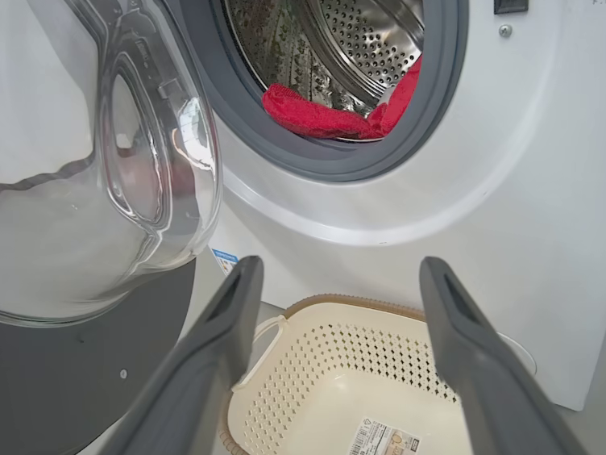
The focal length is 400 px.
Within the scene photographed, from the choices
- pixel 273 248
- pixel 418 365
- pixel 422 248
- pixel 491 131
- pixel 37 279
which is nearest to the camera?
pixel 37 279

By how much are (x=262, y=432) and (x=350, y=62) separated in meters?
0.57

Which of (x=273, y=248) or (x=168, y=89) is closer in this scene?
(x=168, y=89)

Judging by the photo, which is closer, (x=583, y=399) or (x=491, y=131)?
(x=491, y=131)

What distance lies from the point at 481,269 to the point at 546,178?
0.413 ft

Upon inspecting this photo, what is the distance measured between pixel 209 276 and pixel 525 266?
641mm

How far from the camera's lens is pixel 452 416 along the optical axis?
493 mm

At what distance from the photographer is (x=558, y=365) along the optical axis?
1.361 ft

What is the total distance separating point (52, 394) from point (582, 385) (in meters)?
0.49

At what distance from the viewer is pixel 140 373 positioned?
0.35 meters

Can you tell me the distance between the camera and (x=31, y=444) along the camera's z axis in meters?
0.25

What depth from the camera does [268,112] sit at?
50.9 cm

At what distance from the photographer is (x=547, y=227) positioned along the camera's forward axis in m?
0.32

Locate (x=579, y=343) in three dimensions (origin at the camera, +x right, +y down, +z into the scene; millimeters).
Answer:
(275, 115, 378)

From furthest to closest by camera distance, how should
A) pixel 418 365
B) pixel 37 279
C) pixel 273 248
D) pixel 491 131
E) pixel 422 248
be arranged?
1. pixel 273 248
2. pixel 418 365
3. pixel 422 248
4. pixel 491 131
5. pixel 37 279

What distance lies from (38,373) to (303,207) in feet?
1.09

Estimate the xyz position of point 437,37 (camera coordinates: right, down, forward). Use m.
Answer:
(0.103, -0.145, 0.286)

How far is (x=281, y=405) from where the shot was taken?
0.54m

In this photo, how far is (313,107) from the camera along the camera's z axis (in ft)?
1.63

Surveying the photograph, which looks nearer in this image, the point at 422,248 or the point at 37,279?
the point at 37,279

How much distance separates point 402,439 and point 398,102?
403mm

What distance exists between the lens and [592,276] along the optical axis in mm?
320

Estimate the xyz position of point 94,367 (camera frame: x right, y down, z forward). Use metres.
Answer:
(-0.154, 0.104, 0.307)
